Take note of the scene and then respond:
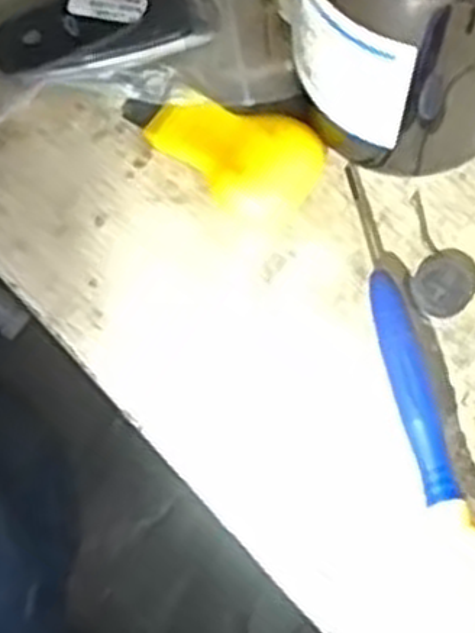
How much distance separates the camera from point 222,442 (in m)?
0.346

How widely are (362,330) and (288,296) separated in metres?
0.026

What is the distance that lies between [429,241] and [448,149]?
31 mm

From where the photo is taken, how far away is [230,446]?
0.345 metres

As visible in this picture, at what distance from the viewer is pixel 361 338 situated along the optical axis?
35.1 cm

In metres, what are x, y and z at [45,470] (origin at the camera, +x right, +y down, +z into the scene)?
(-0.112, 0.088, 0.689)

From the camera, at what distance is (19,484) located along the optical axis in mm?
651

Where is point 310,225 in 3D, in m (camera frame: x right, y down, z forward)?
(0.024, -0.030, 0.360)

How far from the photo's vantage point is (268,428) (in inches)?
13.60

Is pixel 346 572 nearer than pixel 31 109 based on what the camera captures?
Yes

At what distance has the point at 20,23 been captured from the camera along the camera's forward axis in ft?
1.199

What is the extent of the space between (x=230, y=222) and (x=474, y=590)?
5.36 inches

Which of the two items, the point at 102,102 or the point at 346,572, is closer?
the point at 346,572

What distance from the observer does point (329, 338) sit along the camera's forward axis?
1.155 feet

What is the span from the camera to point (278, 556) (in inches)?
13.09

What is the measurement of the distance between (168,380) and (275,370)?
0.033 m

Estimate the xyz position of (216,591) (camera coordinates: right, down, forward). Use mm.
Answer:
(-16, 245, 1047)

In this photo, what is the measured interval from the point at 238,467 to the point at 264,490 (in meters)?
0.011

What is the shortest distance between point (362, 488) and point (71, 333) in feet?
0.336

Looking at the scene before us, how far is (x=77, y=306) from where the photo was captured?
0.357 m
